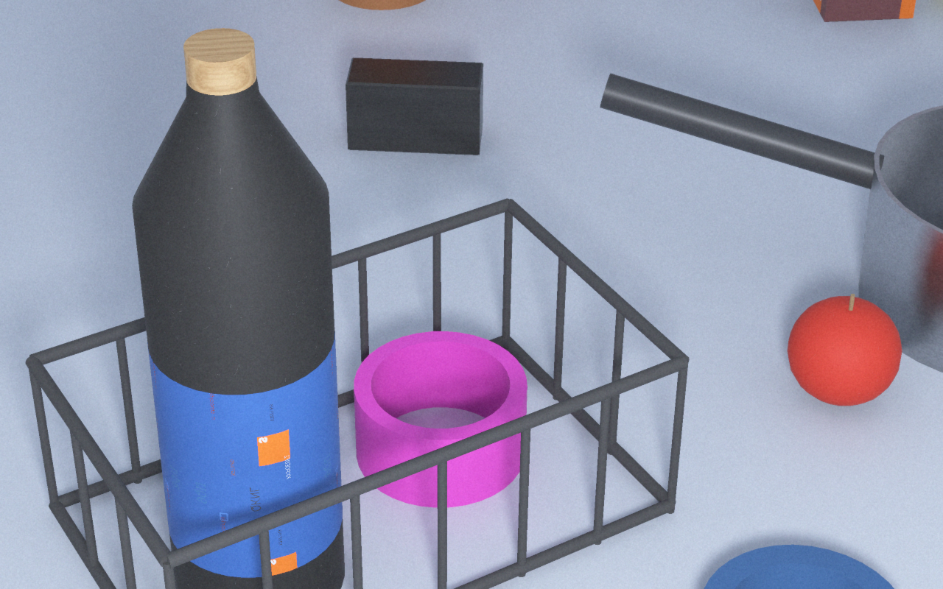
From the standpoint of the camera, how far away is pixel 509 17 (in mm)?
1506

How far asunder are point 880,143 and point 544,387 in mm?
255

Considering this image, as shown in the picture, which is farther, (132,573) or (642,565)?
(642,565)

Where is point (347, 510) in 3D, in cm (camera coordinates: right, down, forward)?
(-6.7, 11.7, 105.2)

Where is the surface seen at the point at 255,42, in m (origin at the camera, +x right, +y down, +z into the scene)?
(-0.163, -0.190, 1.470)

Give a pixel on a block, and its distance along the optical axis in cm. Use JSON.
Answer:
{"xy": [415, 106], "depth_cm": 132.2}

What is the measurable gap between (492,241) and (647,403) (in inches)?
7.35

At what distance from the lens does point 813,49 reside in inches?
57.79

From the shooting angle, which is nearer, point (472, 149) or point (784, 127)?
point (784, 127)

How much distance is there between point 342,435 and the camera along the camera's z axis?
1.10 m

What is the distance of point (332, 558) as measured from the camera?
0.98m

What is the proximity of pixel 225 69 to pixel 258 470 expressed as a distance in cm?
20.0

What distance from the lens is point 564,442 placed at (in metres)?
1.10

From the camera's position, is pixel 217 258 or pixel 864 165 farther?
pixel 864 165

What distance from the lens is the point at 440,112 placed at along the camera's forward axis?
52.11 inches

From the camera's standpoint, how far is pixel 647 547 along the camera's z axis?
1031 mm

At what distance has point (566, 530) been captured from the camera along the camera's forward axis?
1.04 metres

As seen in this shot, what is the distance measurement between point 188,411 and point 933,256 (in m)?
0.46
